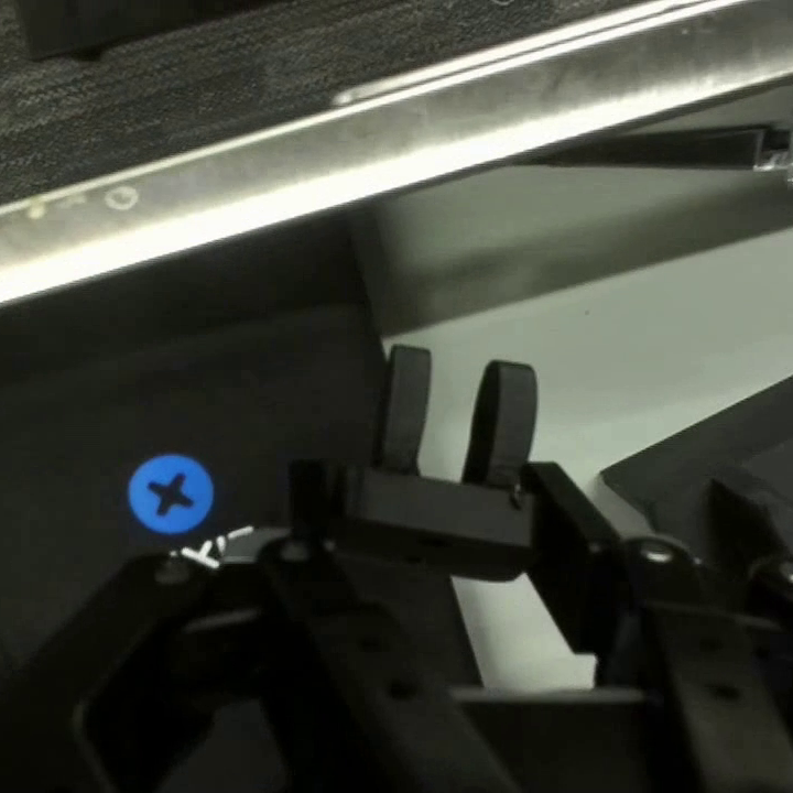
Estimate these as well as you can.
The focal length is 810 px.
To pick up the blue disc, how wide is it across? ~21 mm.
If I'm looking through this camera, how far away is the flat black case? ~195 mm.
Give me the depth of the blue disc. ~198 mm.
